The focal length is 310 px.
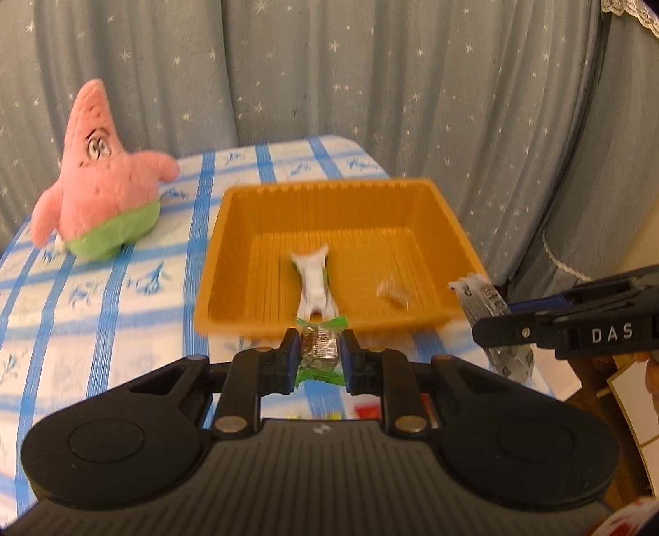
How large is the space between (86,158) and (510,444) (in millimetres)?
465

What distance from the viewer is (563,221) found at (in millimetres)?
913

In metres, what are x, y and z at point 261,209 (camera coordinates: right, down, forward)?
(-0.077, -0.066, 0.386)

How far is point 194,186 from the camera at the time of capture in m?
0.524

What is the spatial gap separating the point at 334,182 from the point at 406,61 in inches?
21.73

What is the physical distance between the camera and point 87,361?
0.261m

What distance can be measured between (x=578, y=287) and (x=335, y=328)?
0.555 feet

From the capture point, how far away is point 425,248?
0.378 meters

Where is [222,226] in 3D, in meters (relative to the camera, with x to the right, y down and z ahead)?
(-0.108, -0.038, 0.322)

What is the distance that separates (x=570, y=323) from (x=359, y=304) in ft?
0.773

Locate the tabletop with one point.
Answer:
(103, 289)

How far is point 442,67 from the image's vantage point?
27.04 inches

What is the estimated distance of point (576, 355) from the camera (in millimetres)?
104

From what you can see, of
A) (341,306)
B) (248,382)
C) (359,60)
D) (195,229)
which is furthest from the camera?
(359,60)

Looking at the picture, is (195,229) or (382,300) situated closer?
(382,300)

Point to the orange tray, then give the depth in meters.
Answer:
(330, 206), 0.393 meters

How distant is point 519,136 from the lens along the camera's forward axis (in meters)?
0.880

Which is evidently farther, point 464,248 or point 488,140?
point 488,140

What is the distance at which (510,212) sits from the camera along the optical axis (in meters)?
1.085

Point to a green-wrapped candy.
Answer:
(320, 342)
